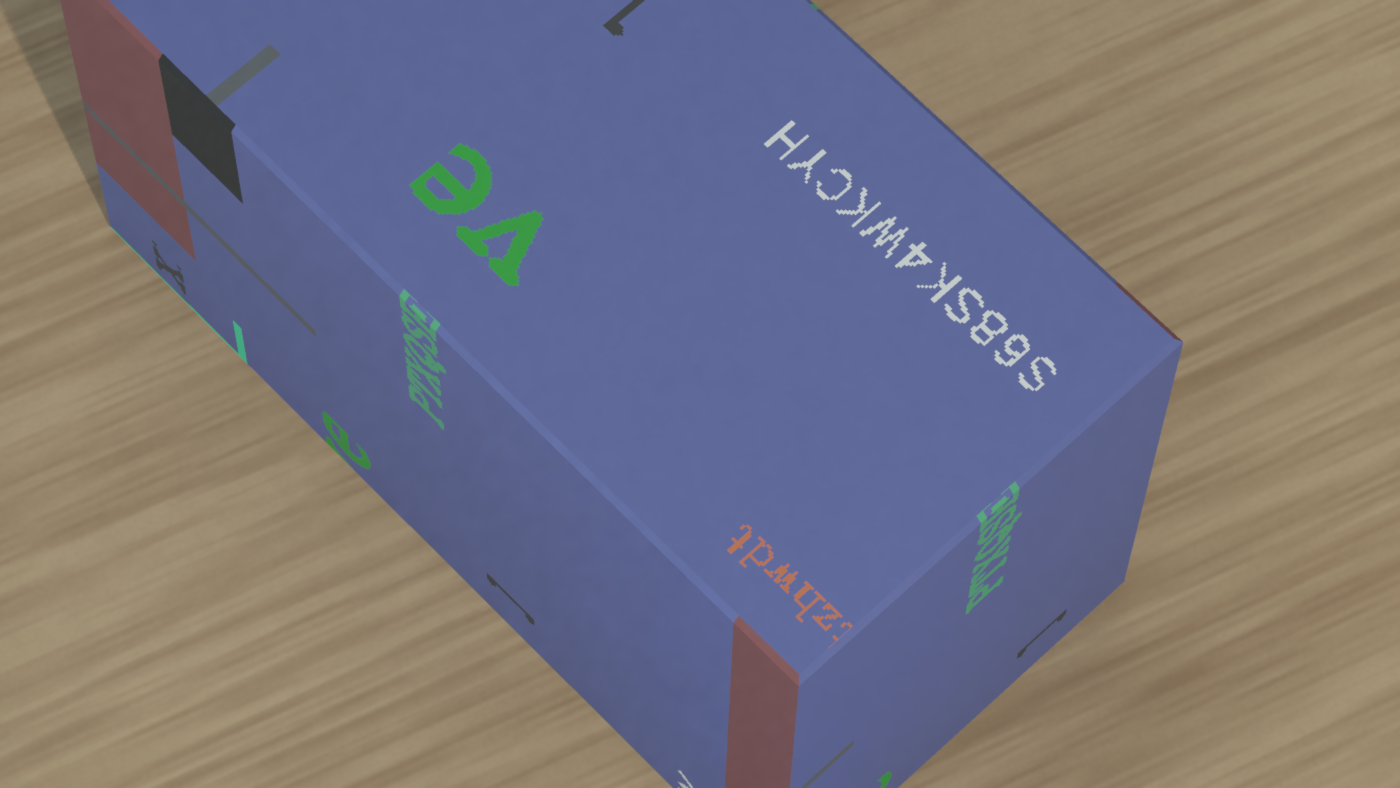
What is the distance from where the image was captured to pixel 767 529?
54.5 cm

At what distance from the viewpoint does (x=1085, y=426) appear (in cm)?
55.1

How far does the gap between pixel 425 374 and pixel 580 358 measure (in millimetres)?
26

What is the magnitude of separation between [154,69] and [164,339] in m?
0.071

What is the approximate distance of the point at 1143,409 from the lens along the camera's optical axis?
565mm

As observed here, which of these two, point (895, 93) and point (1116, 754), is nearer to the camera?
point (895, 93)

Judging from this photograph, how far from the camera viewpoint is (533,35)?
22.46 inches

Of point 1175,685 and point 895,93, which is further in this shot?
point 1175,685

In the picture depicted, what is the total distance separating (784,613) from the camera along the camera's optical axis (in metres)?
0.540

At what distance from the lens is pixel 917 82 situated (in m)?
0.654

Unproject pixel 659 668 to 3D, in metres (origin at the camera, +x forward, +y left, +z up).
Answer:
(0.577, 0.005, -0.033)

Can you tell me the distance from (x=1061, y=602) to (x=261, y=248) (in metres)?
0.110

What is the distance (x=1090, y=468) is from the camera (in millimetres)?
566

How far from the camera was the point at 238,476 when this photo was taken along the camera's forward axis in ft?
2.061

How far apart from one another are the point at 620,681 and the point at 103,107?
0.097 metres

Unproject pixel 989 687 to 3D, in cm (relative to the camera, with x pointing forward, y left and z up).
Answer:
(60.9, -3.7, -3.7)

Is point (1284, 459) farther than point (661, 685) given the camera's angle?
Yes

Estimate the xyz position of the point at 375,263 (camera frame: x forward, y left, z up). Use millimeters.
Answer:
(558, 38, 15)

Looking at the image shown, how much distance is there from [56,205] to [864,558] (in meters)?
0.152

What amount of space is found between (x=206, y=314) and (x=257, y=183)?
0.064m

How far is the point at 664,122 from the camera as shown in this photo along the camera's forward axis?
566 mm
